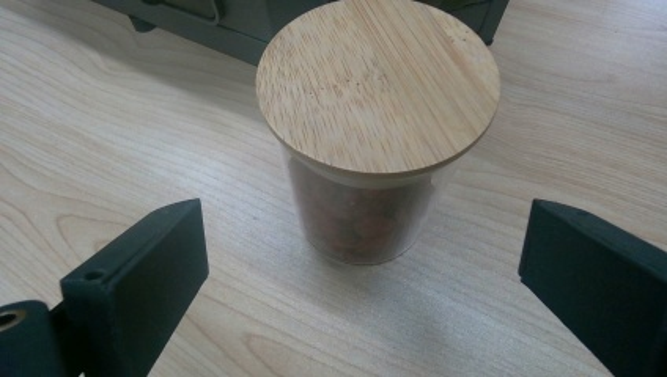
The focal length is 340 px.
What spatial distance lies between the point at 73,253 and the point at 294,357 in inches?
4.61

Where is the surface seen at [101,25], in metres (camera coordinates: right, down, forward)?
(-0.166, -0.117, 0.243)

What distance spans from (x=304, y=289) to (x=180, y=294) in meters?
0.079

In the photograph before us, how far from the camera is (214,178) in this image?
0.180 metres

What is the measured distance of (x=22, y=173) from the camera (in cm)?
18.4

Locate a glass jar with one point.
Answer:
(378, 77)

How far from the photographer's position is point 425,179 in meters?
0.090

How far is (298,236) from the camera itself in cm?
16.3

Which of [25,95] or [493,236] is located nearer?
[493,236]

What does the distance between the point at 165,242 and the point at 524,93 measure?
0.208 m

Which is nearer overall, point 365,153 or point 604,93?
point 365,153

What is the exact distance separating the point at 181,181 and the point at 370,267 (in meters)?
0.107

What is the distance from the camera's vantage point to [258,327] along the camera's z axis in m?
0.144

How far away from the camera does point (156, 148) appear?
0.622 ft

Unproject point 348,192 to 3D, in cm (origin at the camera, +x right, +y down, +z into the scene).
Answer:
(0.4, 0.1, 9.4)

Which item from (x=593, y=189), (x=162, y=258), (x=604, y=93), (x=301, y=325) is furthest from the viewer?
(x=604, y=93)

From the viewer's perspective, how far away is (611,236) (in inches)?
2.75

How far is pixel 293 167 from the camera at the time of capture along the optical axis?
0.336ft
